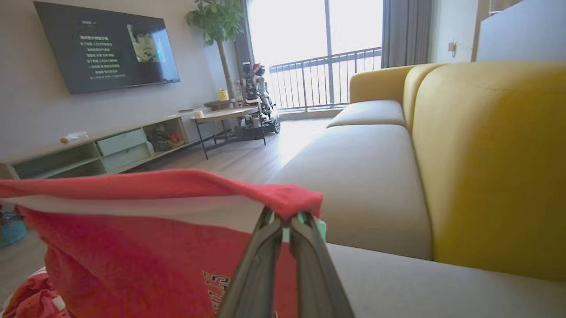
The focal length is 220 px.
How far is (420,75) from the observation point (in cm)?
134.0

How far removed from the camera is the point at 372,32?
3.106m

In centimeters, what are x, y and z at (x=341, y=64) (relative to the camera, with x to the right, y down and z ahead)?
(91.3, -147.0, 344.1)

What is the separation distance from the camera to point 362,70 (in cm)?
333.0

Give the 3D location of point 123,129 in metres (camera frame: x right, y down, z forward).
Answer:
(-1.466, -0.268, 1.992)

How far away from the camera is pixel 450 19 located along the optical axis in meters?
1.718

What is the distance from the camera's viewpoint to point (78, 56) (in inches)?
72.26

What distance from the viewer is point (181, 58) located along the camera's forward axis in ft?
9.238

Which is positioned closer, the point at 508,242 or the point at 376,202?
the point at 508,242

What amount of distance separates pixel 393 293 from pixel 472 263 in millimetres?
232

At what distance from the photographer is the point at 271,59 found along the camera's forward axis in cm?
386.6

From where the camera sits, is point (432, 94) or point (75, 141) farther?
point (75, 141)

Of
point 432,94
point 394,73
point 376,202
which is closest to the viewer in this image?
point 376,202

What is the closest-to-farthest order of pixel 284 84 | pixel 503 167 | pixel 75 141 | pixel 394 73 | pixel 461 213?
pixel 503 167
pixel 461 213
pixel 75 141
pixel 394 73
pixel 284 84

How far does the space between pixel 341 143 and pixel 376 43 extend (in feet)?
8.933

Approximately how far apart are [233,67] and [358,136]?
9.585 ft

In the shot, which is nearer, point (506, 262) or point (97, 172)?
point (506, 262)

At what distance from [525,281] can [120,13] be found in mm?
3172

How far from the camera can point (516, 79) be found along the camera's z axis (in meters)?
0.364

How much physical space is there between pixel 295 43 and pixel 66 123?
3172mm

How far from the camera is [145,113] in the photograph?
2.434 metres

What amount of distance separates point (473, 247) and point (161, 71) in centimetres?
301.3

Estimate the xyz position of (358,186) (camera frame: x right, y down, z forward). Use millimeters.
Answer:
(250, 93, 731)
